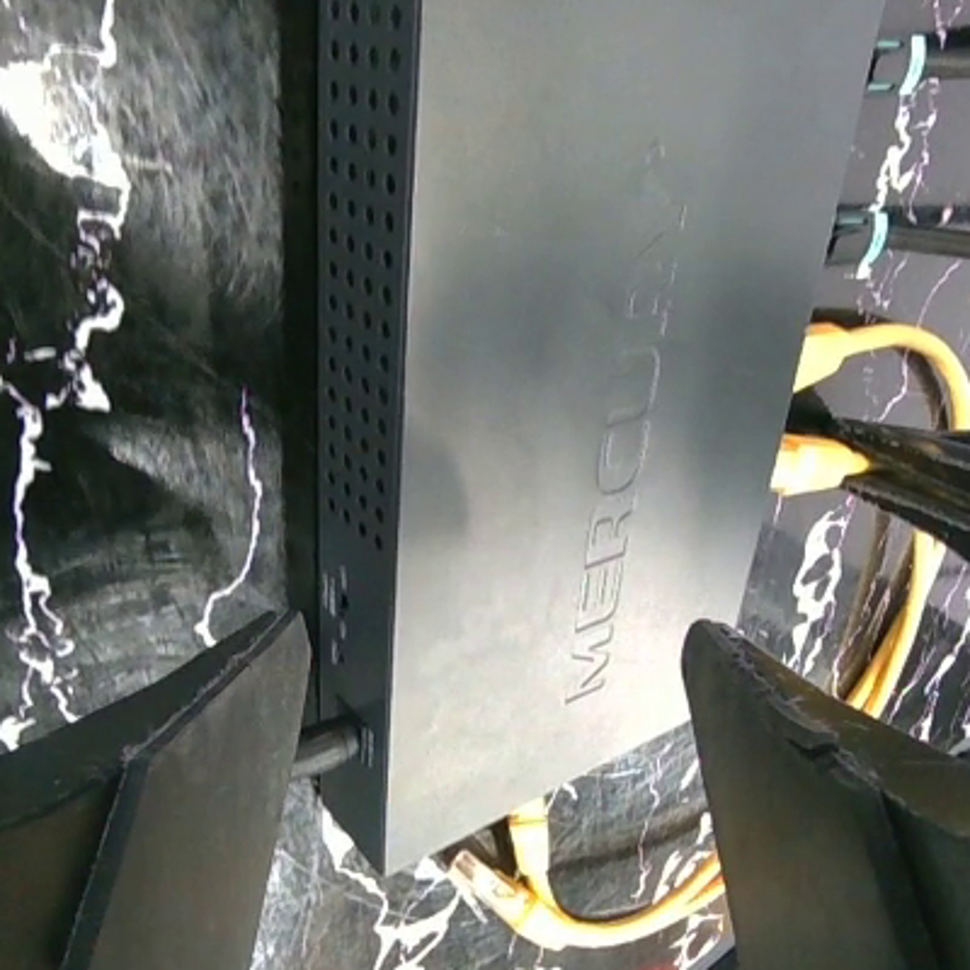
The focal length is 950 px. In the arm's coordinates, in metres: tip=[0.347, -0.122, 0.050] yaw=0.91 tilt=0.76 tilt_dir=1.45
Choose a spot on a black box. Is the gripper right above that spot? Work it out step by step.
Black box: pixel (583, 161)
Going straight down, the gripper lands at: (438, 600)
Gap right in the image ≈ 0.026 m
Gap up in the image ≈ 0.068 m
Image right, in the arm's axes = (cos(yaw), sin(yaw)) = (cos(0.91), sin(0.91)) = (0.614, 0.790)
Image up, in the arm's axes = (-sin(yaw), cos(yaw)) = (-0.790, 0.614)
Move = gap right * image right + gap up * image up = 0.026 * (0.614, 0.790) + 0.068 * (-0.790, 0.614) = (-0.038, 0.062) m
New position = tip + move = (0.347, -0.122) + (-0.038, 0.062) = (0.309, -0.060) m
Length of the move = sqrt((-0.038)^2 + 0.062^2) = 0.073 m
Lined up (within 0.02 m)? 0.073 >= 0.02, so no
